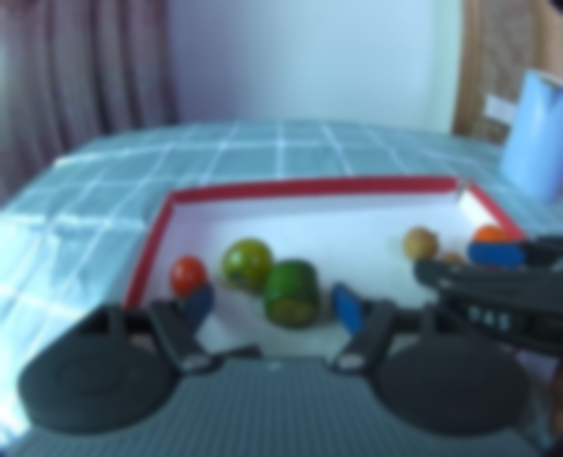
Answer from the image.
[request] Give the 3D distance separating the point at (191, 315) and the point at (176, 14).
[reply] approx. 1315 mm
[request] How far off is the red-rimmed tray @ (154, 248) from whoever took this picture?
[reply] approx. 179 mm
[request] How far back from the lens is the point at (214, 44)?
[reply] approx. 935 mm
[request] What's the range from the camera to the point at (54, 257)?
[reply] approx. 195 mm
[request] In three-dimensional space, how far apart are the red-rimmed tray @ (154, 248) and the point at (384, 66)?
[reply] approx. 1039 mm
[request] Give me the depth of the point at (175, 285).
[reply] approx. 159 mm
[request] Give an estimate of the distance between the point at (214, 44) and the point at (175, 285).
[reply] approx. 1147 mm
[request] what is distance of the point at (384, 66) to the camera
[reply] approx. 827 mm
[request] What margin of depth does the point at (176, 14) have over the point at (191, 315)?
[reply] approx. 752 mm
